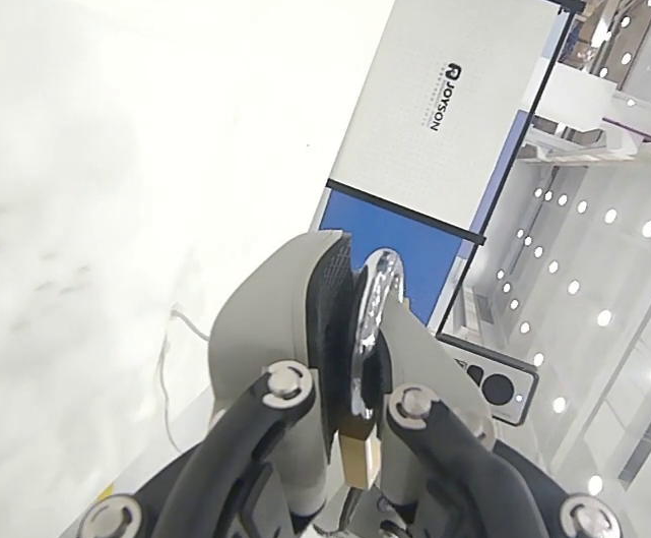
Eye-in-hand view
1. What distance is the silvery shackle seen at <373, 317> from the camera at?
0.124 metres
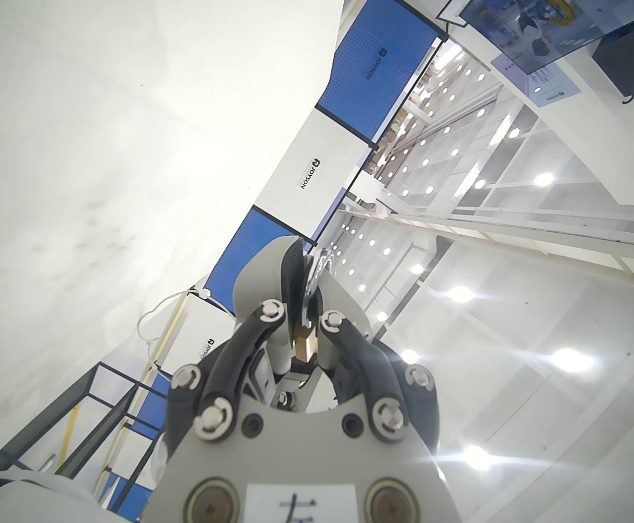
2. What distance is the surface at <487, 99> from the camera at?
5.203 metres
